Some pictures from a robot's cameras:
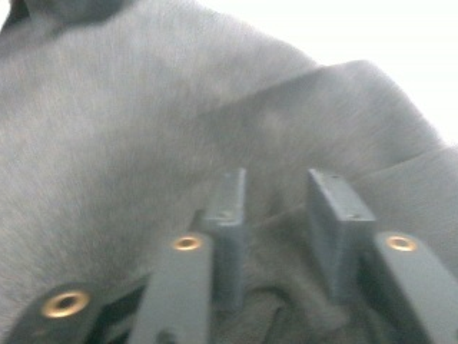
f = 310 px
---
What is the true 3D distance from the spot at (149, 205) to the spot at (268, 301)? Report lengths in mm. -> ~57 mm.
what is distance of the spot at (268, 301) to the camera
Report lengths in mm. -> ~94 mm.
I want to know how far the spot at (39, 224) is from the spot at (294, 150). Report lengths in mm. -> ~103 mm.
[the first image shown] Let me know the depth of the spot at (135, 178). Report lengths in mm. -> ~129 mm.
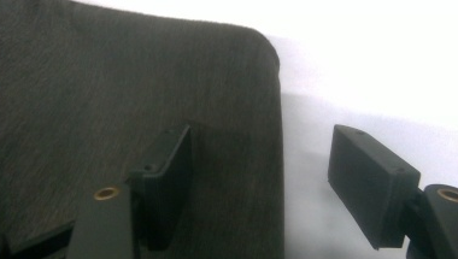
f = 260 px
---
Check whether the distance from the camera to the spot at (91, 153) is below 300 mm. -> Yes.
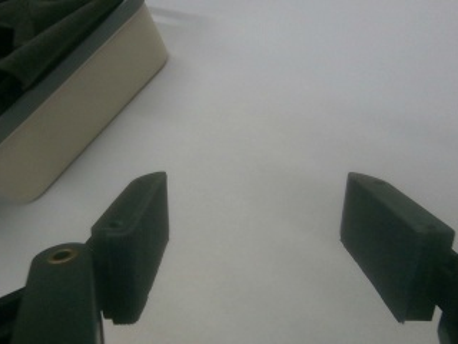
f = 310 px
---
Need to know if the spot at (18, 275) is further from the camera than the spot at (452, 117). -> Yes.
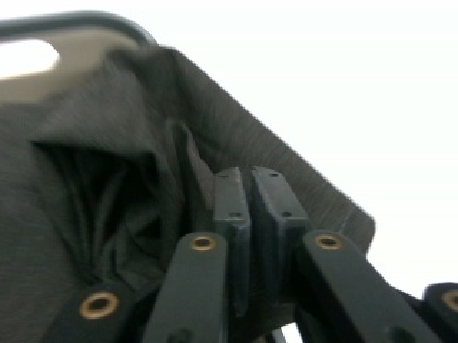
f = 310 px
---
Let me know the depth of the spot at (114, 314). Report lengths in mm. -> ~53 mm.
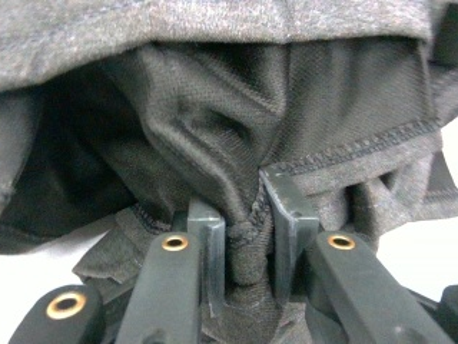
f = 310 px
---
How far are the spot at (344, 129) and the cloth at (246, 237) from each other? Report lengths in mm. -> ~44 mm.
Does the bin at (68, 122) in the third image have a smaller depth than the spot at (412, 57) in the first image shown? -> No.
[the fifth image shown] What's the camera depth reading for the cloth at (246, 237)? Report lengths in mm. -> ~86 mm.
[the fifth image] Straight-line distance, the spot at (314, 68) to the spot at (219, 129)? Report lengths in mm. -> ~32 mm.
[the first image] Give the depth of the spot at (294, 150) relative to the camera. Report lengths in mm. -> ~134 mm.
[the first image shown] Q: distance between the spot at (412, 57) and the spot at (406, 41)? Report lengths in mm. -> ~17 mm.
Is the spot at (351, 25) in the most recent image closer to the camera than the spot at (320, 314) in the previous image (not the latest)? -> No.
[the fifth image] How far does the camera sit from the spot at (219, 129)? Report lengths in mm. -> ~87 mm.
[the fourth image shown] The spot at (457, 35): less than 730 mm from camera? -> Yes.
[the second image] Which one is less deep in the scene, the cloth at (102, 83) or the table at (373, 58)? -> The table.
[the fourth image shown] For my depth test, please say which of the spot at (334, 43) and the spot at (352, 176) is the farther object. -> The spot at (334, 43).
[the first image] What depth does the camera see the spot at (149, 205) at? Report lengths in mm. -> ~122 mm.
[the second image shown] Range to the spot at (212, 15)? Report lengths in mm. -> ~166 mm.
